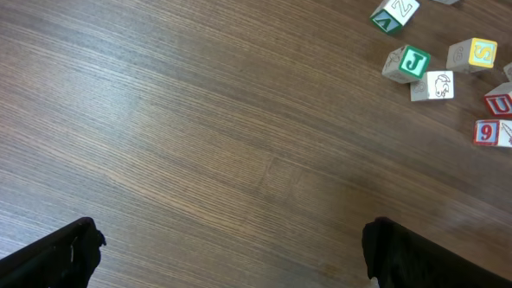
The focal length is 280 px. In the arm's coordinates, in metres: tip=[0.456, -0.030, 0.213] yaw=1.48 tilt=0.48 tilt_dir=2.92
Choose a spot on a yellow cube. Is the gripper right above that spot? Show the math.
Yellow cube: at (474, 54)
Going straight down, the gripper lands at: (220, 165)
Offset right in the image ≈ 0.281 m
Offset up in the image ≈ 0.128 m
Image right, in the arm's axes = (cos(yaw), sin(yaw)) = (cos(1.48), sin(1.48)) = (0.091, 0.996)
Image up, in the arm's axes = (-sin(yaw), cos(yaw)) = (-0.996, 0.091)
Move = offset right × image right + offset up × image up = 0.281 × (0.091, 0.996) + 0.128 × (-0.996, 0.091) = (-0.102, 0.292) m
New position = tip + move = (0.456, -0.030) + (-0.102, 0.292) = (0.354, 0.262) m
Length of the move = √((-0.102)² + 0.292²) = 0.309 m
Lined up (within 0.02 m)? 0.309 ≥ 0.02, so no
